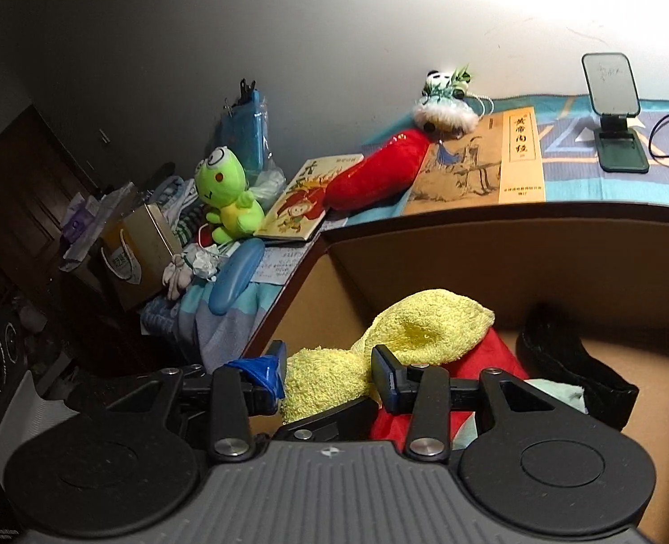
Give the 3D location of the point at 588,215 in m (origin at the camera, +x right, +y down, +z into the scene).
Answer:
(0.154, -0.034, 0.158)

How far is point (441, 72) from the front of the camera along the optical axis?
1.477 ft

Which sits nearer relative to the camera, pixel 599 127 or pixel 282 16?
pixel 599 127

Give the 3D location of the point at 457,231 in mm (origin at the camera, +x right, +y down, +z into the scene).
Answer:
(84, -27, 216)

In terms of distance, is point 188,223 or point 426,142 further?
point 188,223

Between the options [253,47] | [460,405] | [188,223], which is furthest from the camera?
[188,223]

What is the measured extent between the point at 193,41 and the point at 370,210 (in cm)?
60.5

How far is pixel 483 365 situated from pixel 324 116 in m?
0.607

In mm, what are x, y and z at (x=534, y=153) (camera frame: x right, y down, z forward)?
(254, -149, 350)

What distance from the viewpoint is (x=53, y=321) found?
1641mm

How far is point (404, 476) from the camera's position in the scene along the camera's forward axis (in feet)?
0.160

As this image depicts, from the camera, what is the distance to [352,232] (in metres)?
0.258

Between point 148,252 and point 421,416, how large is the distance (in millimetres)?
732

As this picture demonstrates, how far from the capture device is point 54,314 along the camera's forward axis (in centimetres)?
164.0

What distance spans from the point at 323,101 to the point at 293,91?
0.237 feet

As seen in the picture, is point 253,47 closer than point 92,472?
No

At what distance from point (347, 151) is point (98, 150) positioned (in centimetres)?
145.1

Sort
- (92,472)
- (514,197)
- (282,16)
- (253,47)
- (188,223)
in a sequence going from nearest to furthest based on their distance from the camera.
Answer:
(92,472), (514,197), (282,16), (253,47), (188,223)

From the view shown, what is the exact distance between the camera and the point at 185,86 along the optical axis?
0.728 meters

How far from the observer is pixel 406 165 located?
43.8 cm

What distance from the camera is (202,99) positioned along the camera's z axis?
74.4 cm

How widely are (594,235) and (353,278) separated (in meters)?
0.200

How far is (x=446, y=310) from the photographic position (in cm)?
14.2
